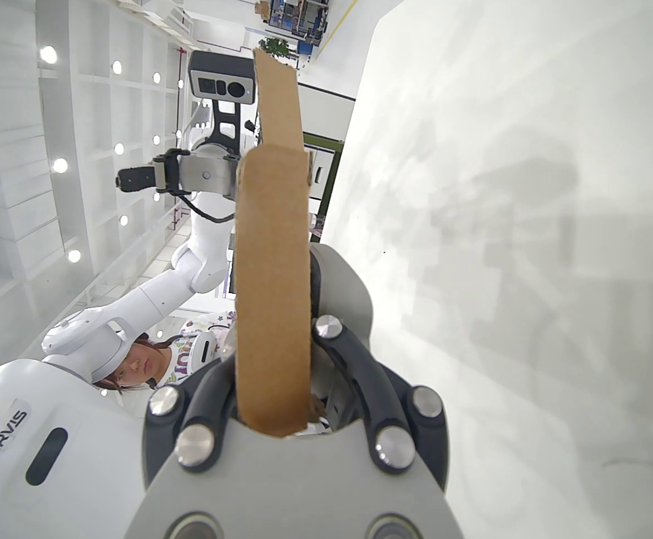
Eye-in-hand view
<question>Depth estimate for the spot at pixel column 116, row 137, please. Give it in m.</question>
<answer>The camera is 4.53m from the spot at pixel column 116, row 137.</answer>
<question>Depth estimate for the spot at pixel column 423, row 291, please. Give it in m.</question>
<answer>The camera is 0.28m from the spot at pixel column 423, row 291.</answer>
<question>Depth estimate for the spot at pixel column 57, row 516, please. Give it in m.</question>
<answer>The camera is 0.26m from the spot at pixel column 57, row 516.</answer>
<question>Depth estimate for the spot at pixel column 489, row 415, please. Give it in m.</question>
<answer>The camera is 0.19m from the spot at pixel column 489, row 415.</answer>
